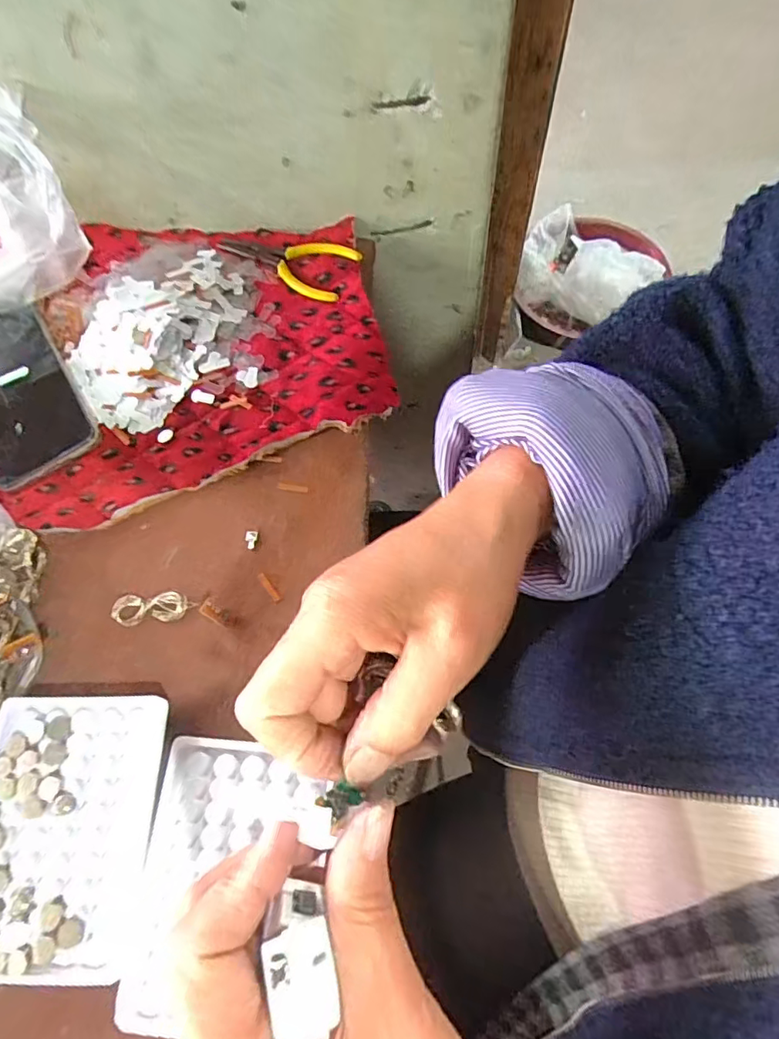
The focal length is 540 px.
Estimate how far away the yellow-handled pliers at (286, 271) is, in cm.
45.5
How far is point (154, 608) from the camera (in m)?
0.344
